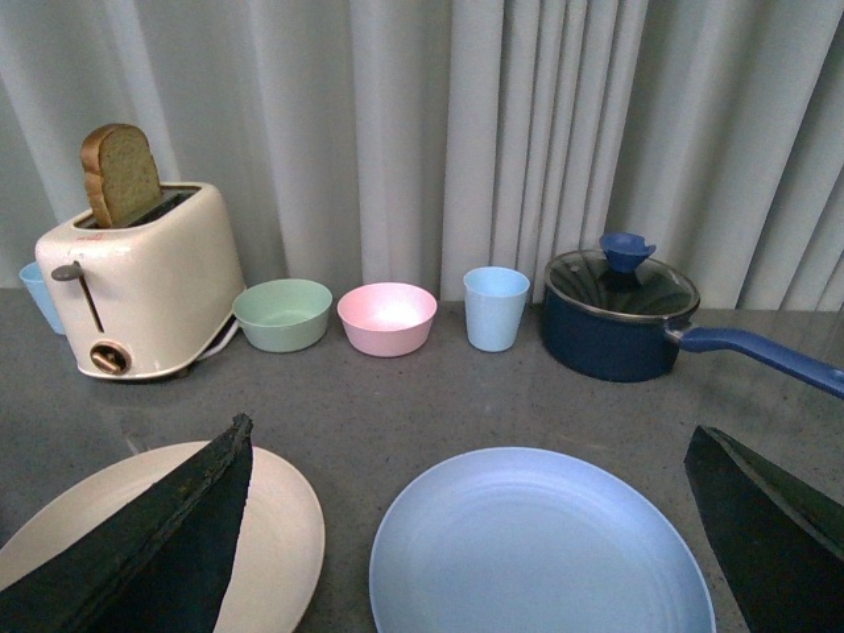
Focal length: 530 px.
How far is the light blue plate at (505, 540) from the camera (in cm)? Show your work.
Real span ≈ 21.9 cm
Edge pixels: (375, 540), (682, 540)
Apparent span = 682 - 375 = 307 px
Distance = focal length × real span / apparent span = 530 × 21.9 / 307 = 37.8 cm
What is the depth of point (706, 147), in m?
0.627
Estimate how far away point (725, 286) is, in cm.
70.7
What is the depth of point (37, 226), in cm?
72.3
